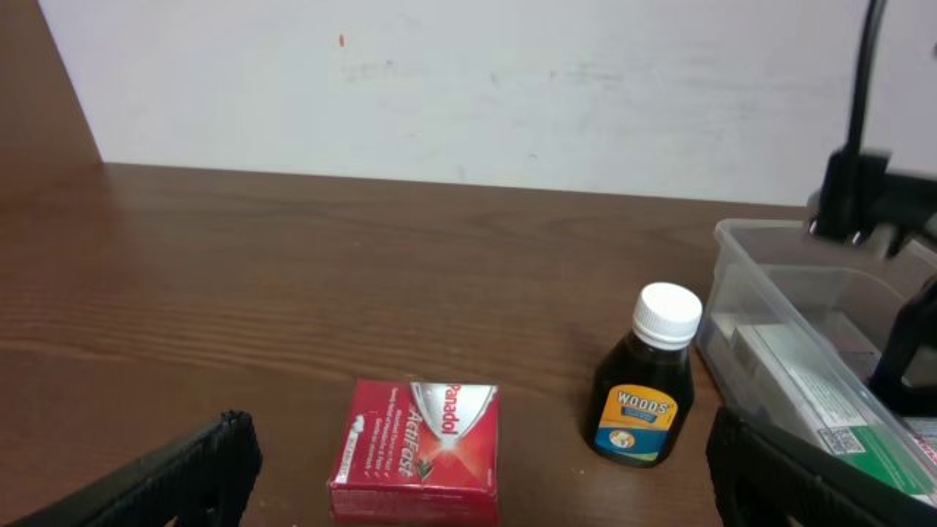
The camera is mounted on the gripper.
Question: The white cap width? Report lengths in cm.
Answer: Approx. 2.9 centimetres.

Question: please estimate depth for the white cap
Report lengths in cm.
Answer: Approx. 22.9 centimetres.

Question: Estimate how far from the lens the container at (808, 299) is. Report lengths in cm.
Answer: Approx. 35.9 centimetres.

